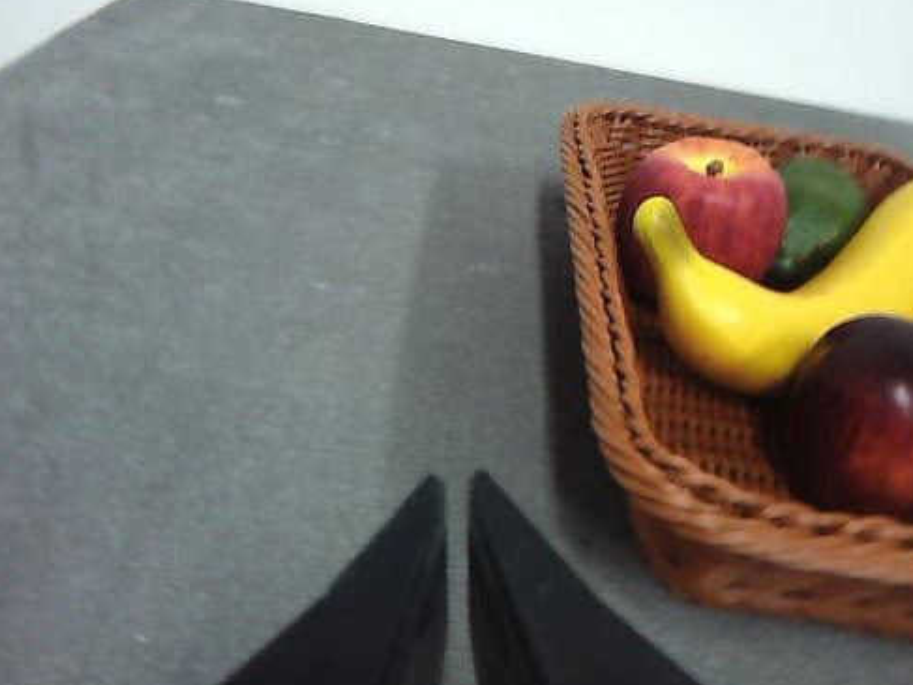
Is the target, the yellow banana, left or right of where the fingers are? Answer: Right.
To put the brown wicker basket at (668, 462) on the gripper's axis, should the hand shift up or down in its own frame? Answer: Down.
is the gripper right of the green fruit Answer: No.
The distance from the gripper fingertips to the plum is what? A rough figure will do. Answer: 188 millimeters.
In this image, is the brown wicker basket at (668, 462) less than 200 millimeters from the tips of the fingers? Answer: Yes.
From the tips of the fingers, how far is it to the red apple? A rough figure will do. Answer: 246 millimeters.
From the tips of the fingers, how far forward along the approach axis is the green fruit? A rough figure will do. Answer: 268 millimeters.
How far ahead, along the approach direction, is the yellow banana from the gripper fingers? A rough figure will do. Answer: 203 millimeters.
